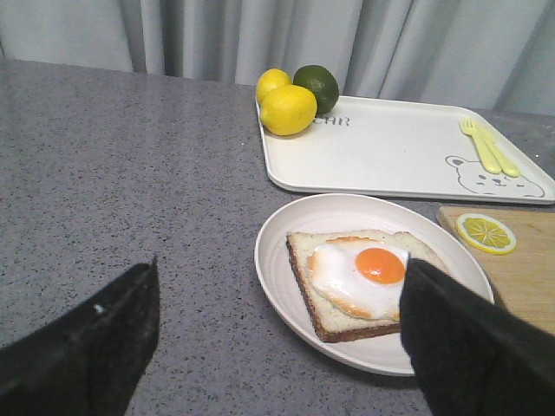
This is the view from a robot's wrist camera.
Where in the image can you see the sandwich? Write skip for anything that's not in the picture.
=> 361,276
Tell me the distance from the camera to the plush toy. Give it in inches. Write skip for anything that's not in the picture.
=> skip
